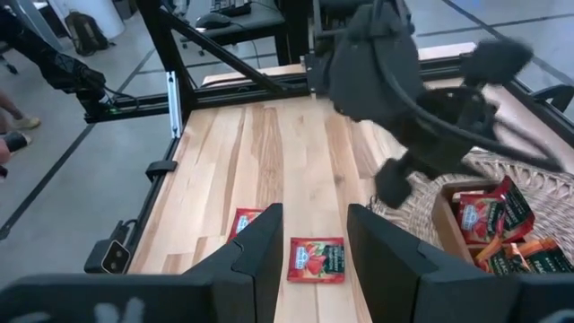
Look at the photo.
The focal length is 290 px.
how wide the red tea sachet at x=317, y=252 is?
7 cm

From the camera, how far is the red tea sachet at x=317, y=252?
40 cm

